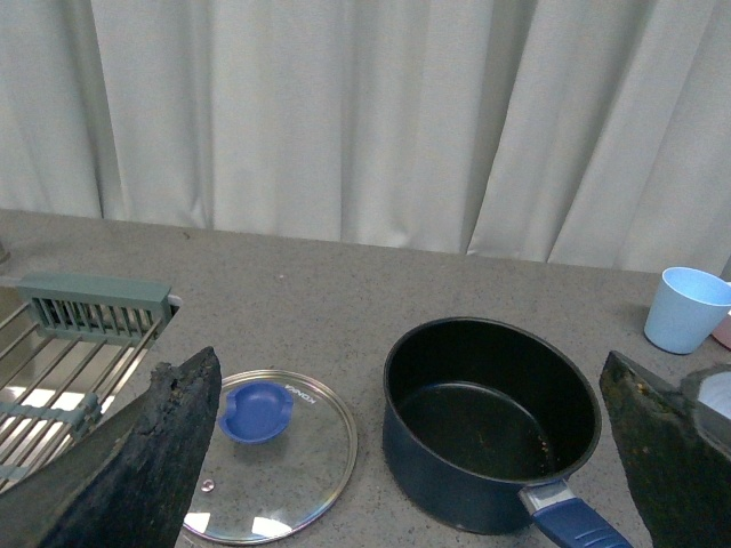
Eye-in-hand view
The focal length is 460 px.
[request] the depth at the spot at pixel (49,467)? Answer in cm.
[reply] Roughly 6.5 centimeters.
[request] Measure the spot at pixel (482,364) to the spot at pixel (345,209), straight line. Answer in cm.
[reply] Close to 34.4 centimeters.
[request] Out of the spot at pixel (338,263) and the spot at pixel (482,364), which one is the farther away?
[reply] The spot at pixel (338,263) is farther.
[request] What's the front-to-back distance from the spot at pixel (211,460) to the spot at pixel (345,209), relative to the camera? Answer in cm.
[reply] I'd say 31.1 centimeters.
